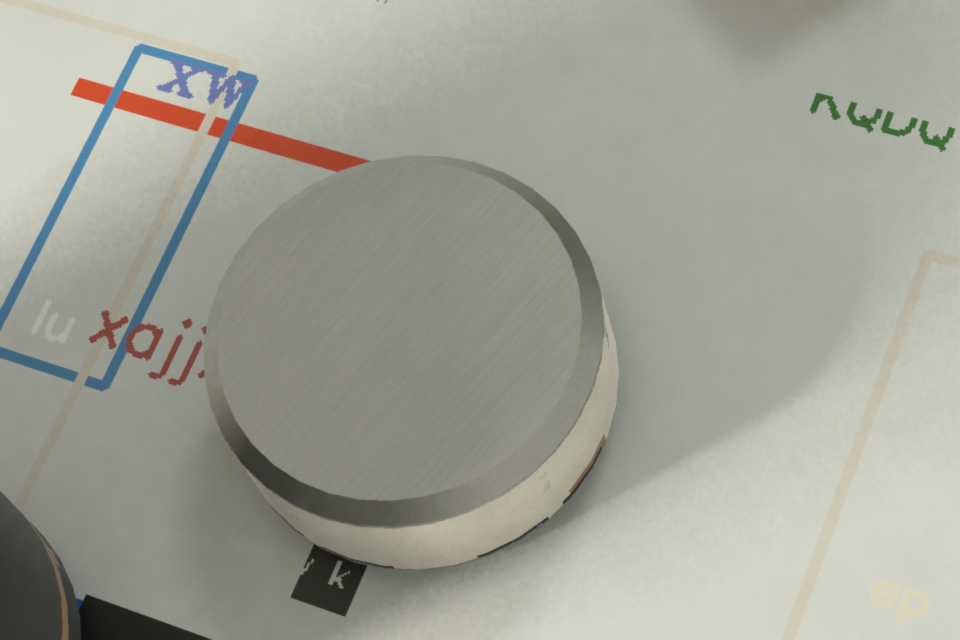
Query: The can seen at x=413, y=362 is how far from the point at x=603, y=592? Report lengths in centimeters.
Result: That's roughly 6.3 cm.
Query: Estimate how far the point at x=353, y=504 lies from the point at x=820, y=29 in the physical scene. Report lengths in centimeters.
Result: Roughly 16.1 cm.
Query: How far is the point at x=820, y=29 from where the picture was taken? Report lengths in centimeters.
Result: I'd estimate 55.3 cm.
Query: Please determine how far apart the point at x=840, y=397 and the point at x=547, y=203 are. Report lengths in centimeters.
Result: My estimate is 7.5 cm.
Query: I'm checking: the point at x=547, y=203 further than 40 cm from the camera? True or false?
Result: True
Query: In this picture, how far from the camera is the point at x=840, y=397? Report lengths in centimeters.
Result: The point at x=840, y=397 sits about 51.4 cm away.
